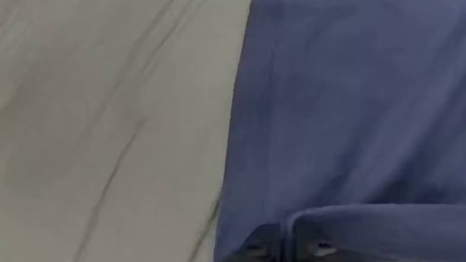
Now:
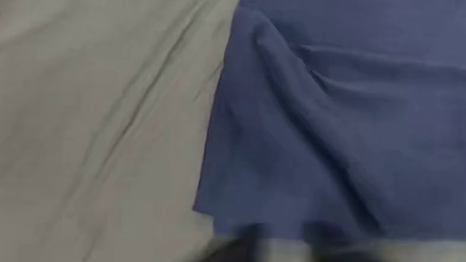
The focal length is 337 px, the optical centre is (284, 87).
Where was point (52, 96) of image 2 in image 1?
[93, 17]
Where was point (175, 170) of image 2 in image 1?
[214, 68]
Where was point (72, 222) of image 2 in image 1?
[111, 120]
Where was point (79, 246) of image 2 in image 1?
[117, 142]
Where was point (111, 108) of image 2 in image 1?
[152, 21]
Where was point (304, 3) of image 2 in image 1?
out of view
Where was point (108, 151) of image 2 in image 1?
[150, 56]
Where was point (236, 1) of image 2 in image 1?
out of view
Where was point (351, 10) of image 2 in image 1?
out of view
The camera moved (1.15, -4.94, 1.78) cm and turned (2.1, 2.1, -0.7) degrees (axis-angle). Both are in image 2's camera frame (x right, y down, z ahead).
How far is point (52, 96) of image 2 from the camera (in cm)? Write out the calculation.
In image 1: (93, 17)
Lens distortion: too large to triangulate
Estimated depth ≈ 18.8 cm
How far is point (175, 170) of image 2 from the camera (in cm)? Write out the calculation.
In image 1: (214, 68)
Lens distortion: too large to triangulate
Estimated depth ≈ 17.3 cm
